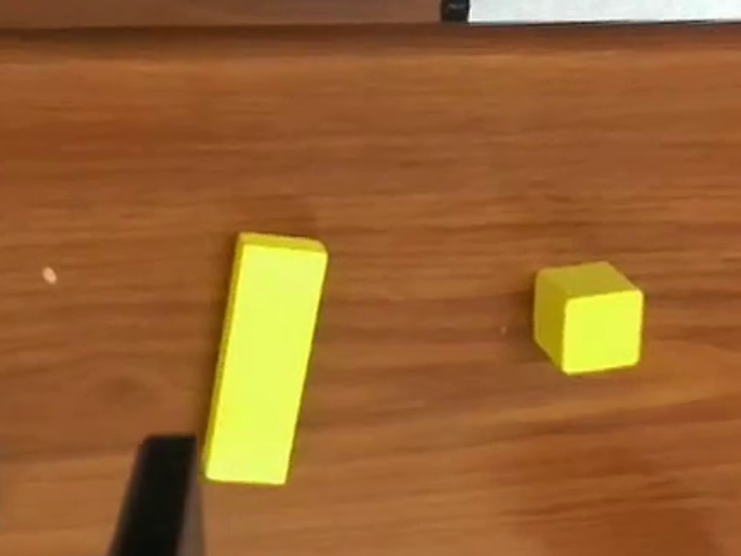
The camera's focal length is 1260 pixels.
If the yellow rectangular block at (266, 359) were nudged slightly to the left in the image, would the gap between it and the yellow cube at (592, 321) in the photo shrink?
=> no
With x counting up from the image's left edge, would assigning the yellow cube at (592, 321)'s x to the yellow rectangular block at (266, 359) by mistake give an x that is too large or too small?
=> too large
